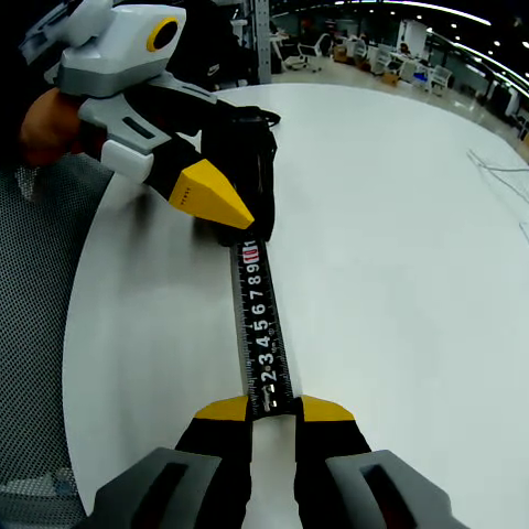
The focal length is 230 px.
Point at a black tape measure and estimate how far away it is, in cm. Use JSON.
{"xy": [270, 396], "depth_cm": 10.5}
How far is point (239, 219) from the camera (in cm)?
13.2
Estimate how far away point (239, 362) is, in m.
0.135
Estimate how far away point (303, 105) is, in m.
0.310
